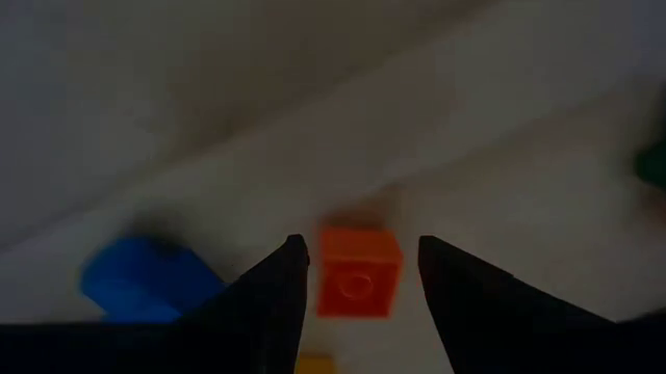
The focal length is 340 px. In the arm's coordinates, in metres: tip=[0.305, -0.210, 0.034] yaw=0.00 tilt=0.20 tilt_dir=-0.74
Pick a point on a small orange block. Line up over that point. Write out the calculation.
Small orange block: at (357, 272)
Going straight down, the gripper lands at: (347, 196)
Gap right in the image ~ 0.000 m
Gap up in the image ~ -0.018 m
Image right, in the arm's axes = (cos(yaw), sin(yaw)) = (cos(0.00), sin(0.00)) = (1.000, 0.000)
Image up, in the arm's axes = (-sin(yaw), cos(yaw)) = (0.000, 1.000)
Move = gap right * image right + gap up * image up = 0.000 * (1.000, 0.000) + (-0.018) * (0.000, 1.000) = (0.000, -0.018) m
Target = tip + move = (0.305, -0.210) + (0.000, -0.018) = (0.305, -0.228) m
Length of the move = sqrt(0.000**2 + (-0.018)**2) = 0.018 m
Lined up before the move (within 0.02 m)? 0.018 < 0.02, so yes
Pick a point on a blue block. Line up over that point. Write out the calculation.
Blue block: at (146, 278)
Going straight down, the gripper lands at: (347, 196)
Gap right in the image ~ -0.077 m
Gap up in the image ~ -0.016 m
Image right, in the arm's axes = (cos(yaw), sin(yaw)) = (cos(0.00), sin(0.00)) = (1.000, 0.000)
Image up, in the arm's axes = (-sin(yaw), cos(yaw)) = (0.000, 1.000)
Move = gap right * image right + gap up * image up = -0.077 * (1.000, 0.000) + (-0.016) * (0.000, 1.000) = (-0.077, -0.016) m
Target = tip + move = (0.305, -0.210) + (-0.077, -0.016) = (0.228, -0.226) m
Length of the move = sqrt((-0.077)**2 + (-0.016)**2) = 0.079 m
Lined up before the move (within 0.02 m)? 0.079 >= 0.02, so no
